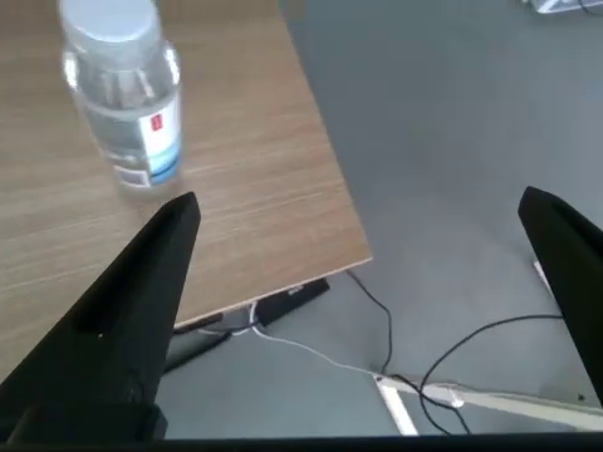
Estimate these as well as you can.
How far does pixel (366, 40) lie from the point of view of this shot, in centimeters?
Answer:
140.9 centimeters
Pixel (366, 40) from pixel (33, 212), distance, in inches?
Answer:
52.3 inches
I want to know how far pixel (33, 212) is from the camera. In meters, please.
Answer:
0.328 meters
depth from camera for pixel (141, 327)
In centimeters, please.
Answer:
8.5 centimeters
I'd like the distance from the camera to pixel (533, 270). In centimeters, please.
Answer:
138.4 centimeters
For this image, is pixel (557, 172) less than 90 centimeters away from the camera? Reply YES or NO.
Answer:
NO
